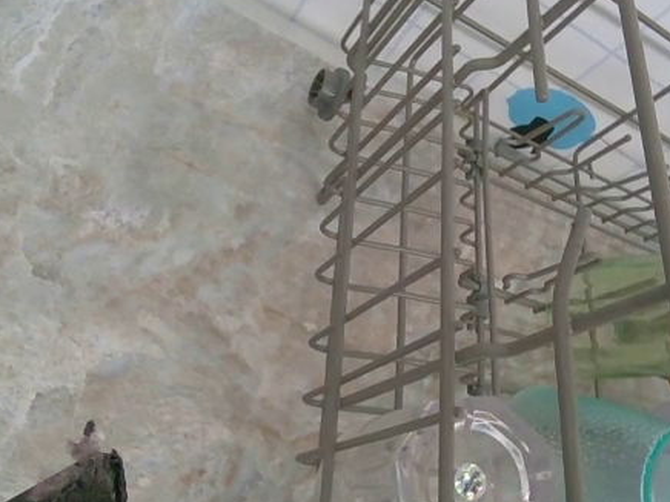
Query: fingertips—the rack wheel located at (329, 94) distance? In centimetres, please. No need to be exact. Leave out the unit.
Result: 34
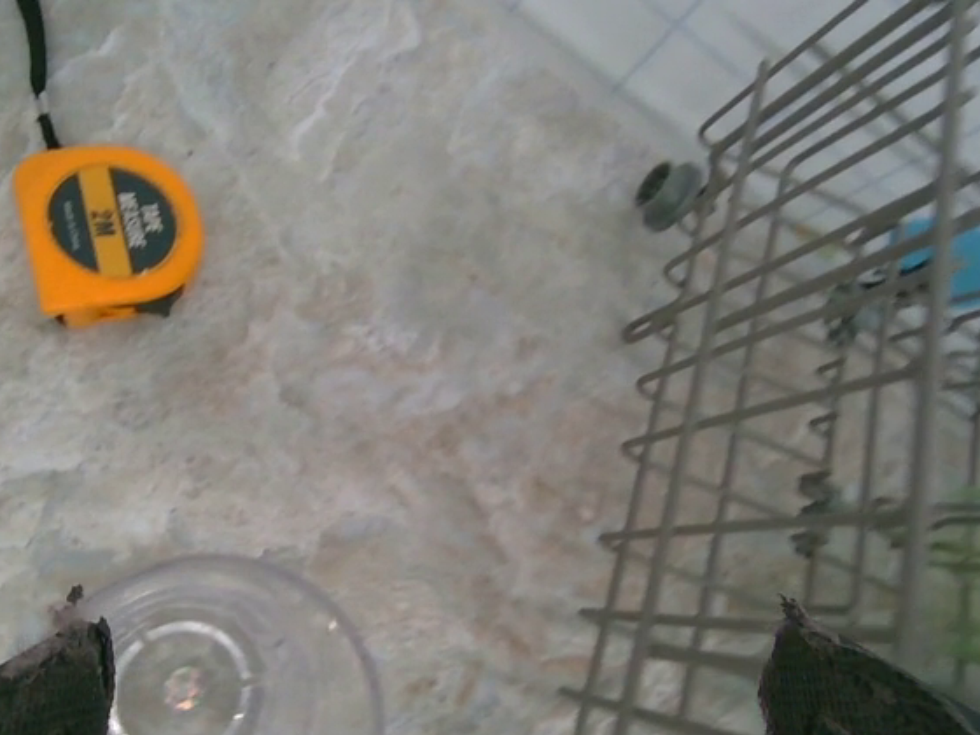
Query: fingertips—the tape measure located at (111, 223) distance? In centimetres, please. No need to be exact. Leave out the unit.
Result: 20
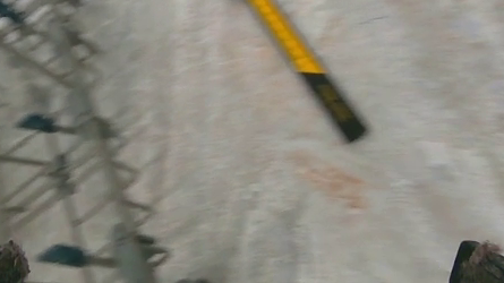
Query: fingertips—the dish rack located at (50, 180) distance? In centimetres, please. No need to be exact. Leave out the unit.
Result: 32
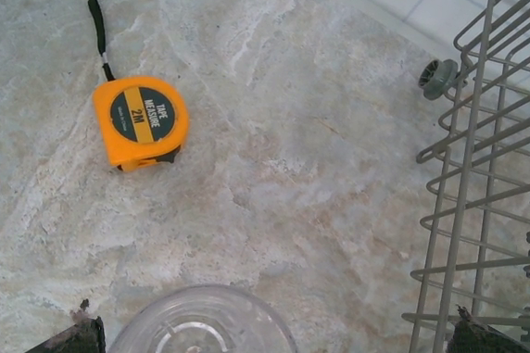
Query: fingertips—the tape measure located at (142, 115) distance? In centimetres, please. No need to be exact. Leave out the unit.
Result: 19
